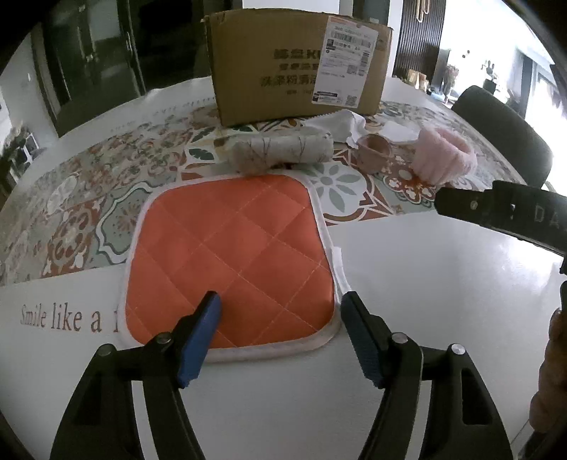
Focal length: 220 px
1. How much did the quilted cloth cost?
Can't tell from the photo.
2. whether the point @ (280, 150) is farther from the viewer than the orange quilted pot holder @ (231, 262)
Yes
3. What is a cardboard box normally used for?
Storing or shipping things.
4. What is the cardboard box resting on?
The cardboard box is on the table.
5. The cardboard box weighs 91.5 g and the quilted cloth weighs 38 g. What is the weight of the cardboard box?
The cardboard box weighs 91.5 g.
